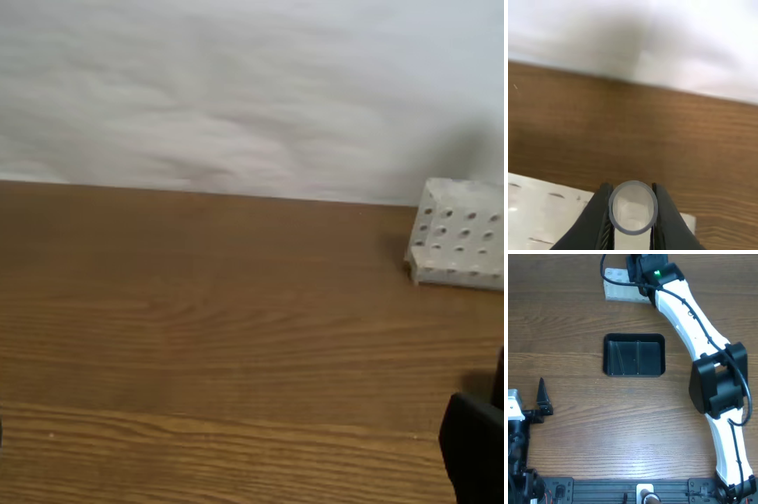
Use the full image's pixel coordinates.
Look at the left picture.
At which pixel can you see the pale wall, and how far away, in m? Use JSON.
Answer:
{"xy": [199, 84], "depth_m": 0.567}

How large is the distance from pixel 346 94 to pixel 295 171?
0.115m

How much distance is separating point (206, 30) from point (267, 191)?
8.64 inches

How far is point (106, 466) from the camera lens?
10.56 inches

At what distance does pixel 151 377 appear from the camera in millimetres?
334

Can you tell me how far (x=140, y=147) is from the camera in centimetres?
60.8

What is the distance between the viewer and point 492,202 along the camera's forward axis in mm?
452

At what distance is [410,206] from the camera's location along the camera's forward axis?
646 millimetres

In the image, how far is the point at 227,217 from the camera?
576 millimetres

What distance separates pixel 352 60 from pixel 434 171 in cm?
18.5

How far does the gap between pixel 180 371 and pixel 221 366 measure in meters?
0.033

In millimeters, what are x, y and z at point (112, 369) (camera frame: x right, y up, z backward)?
(-106, -89, -337)

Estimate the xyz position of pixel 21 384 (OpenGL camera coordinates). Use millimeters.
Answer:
(-167, -96, -315)

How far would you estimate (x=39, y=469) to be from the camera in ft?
0.858

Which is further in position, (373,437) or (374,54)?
(374,54)

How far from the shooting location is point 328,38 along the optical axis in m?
0.541

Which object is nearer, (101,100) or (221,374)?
(221,374)

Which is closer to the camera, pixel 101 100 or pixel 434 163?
pixel 101 100
